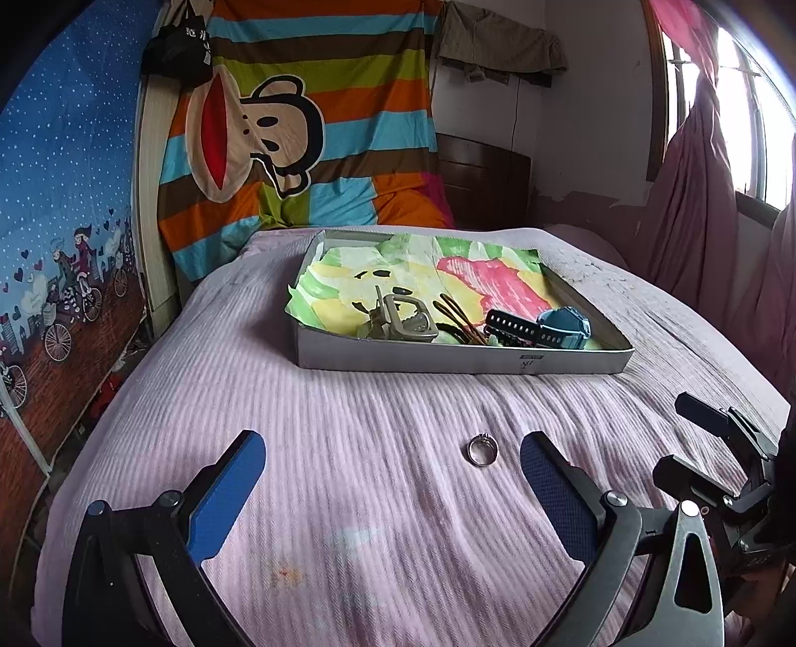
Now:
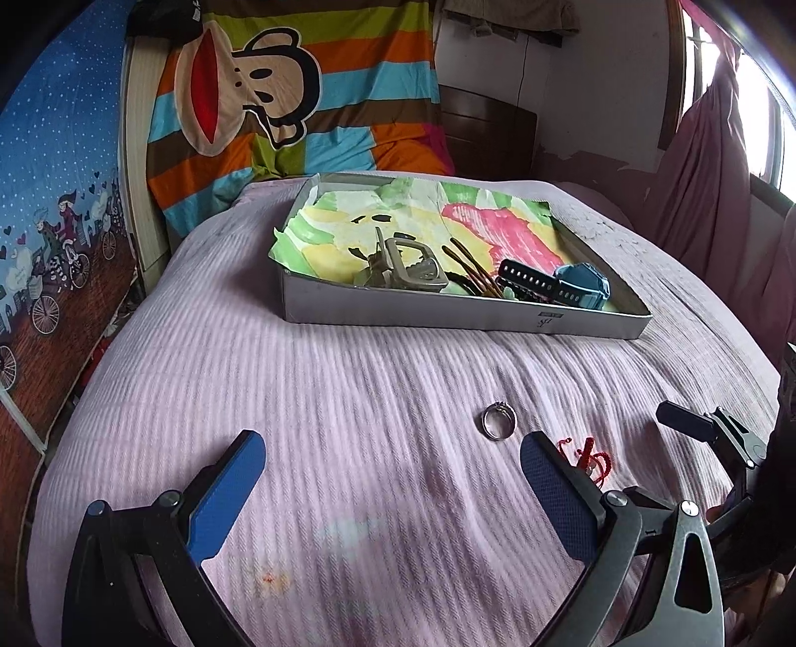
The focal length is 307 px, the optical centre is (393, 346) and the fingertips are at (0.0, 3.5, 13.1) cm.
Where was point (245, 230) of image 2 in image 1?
[259, 283]
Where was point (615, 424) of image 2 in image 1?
[595, 450]
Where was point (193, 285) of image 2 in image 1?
[216, 332]
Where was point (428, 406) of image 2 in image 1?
[420, 438]
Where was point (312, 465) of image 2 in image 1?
[324, 482]
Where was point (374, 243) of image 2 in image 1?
[375, 299]
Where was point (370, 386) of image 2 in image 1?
[371, 422]
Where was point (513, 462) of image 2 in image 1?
[496, 484]
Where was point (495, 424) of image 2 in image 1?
[480, 453]
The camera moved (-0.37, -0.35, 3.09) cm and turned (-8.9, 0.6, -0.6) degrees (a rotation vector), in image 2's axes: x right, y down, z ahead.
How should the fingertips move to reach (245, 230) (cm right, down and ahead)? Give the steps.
Same point in image 1: (259, 283)
Lens distortion: too large to triangulate
Estimated depth ≈ 25.4 cm
Right of the camera ≈ -14.1 cm
Down from the camera ≈ -11.1 cm
Offset = (right, down, depth) − fingertips = (-14.1, -11.1, 25.4) − (0.0, 3.5, 13.1) = (-14.1, -14.6, 12.3) cm
Between the fingers? no
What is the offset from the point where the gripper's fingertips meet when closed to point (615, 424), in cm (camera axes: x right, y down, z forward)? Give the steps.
Same point in image 1: (595, 450)
Lens distortion: too large to triangulate
Estimated depth ≈ 16.9 cm
Right of the camera ≈ 15.7 cm
Down from the camera ≈ 5.5 cm
Offset = (right, down, depth) − fingertips = (15.7, 5.5, 16.9) − (0.0, 3.5, 13.1) = (15.7, 2.0, 3.8) cm
Between the fingers? no
